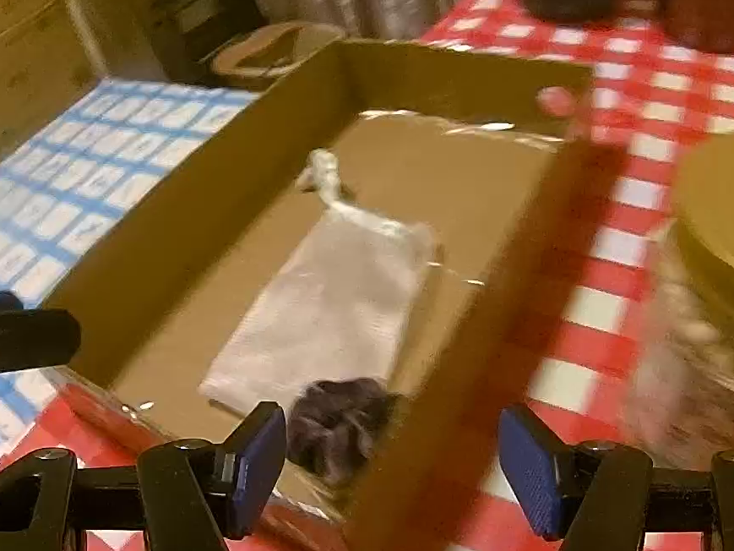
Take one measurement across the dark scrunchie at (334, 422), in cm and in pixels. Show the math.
Physical size ≈ 5.0 cm
Opposite edges: (306, 469), (365, 378)
Size in the image = √((365 - 306)² + (469 - 378)²) = 108 px
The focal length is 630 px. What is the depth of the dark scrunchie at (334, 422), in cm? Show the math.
Distance from the camera = focal length · physical size / size in the image = 630 · 5.0 / 108 = 29.2 cm
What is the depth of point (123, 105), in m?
1.37
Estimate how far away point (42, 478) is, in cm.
8.2
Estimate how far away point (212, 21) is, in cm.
216.7
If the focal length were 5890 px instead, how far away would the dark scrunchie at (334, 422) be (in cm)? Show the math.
Distance from the camera = focal length · physical size / size in the image = 5890 · 5.0 / 108 = 272.7 cm
